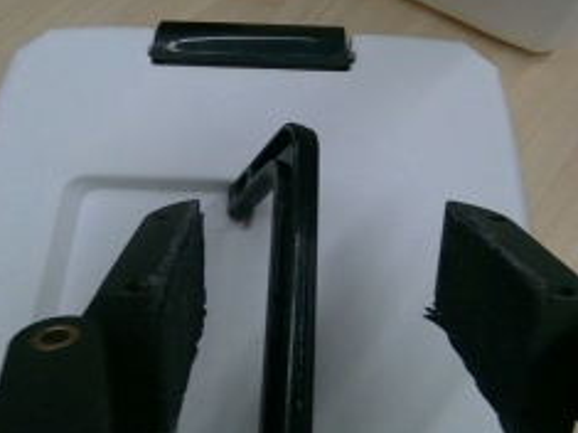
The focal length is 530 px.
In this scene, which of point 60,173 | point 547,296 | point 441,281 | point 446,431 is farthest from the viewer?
point 60,173

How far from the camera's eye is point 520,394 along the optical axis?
0.254 feet

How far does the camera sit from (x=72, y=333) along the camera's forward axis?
6.9 centimetres

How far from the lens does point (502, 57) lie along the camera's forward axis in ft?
0.718

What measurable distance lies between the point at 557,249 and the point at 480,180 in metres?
0.044

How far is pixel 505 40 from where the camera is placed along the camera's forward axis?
0.216m

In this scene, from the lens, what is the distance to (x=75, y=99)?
0.583 feet

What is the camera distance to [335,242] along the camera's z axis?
0.161 meters

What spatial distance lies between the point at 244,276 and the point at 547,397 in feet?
0.310

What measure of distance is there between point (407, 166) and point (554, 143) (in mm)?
73

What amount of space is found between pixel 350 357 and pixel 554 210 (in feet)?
0.325

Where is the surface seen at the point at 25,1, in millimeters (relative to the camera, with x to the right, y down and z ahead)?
(-117, -96, 230)

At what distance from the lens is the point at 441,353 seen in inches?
5.88

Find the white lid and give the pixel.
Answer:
(443, 158)

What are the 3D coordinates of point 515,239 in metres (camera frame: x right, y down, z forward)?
(0.037, 0.004, 0.088)

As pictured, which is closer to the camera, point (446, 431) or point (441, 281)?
point (441, 281)

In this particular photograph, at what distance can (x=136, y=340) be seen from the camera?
73mm

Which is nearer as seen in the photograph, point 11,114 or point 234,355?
point 234,355
